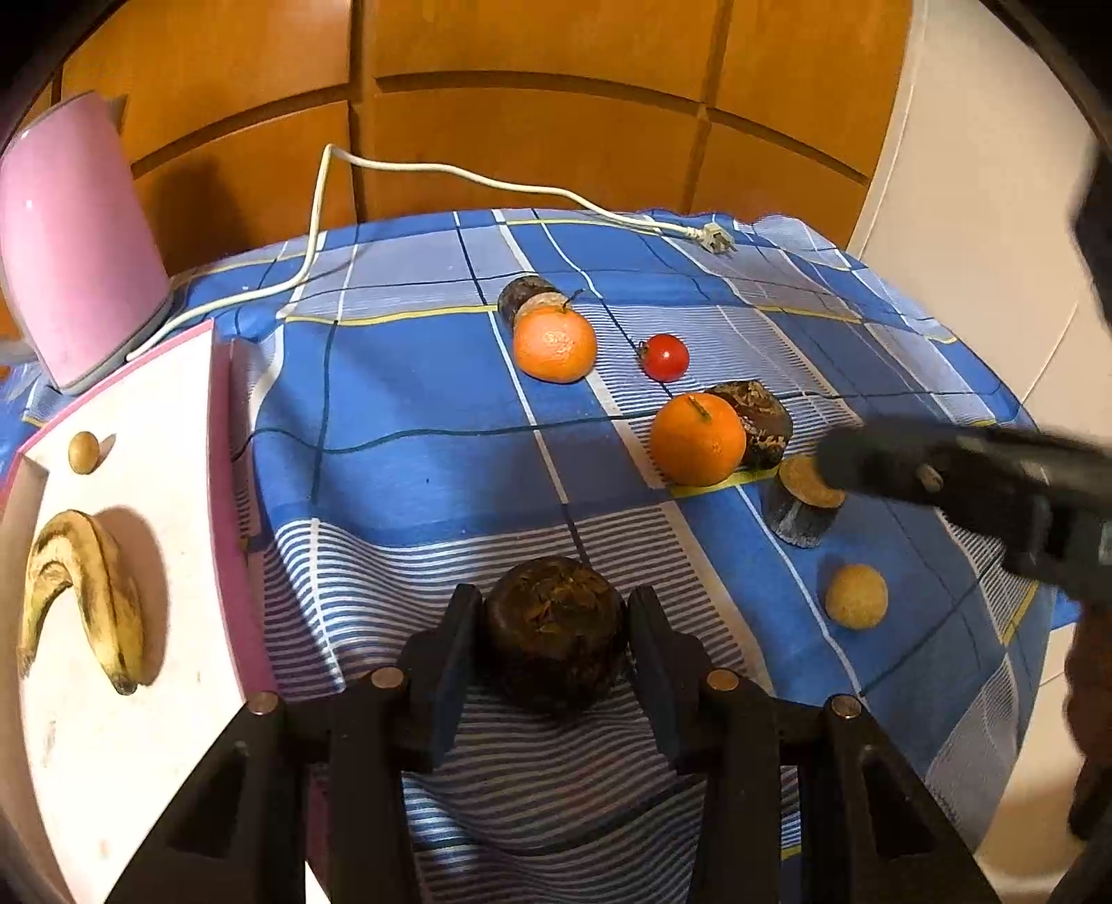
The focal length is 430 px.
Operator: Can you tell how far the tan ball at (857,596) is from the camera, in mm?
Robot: 124
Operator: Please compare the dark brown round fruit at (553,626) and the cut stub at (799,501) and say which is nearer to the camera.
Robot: dark brown round fruit
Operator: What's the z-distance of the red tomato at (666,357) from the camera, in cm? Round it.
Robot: 21
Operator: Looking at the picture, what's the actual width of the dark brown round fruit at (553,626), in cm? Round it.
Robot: 3
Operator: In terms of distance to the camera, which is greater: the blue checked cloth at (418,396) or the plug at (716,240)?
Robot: plug
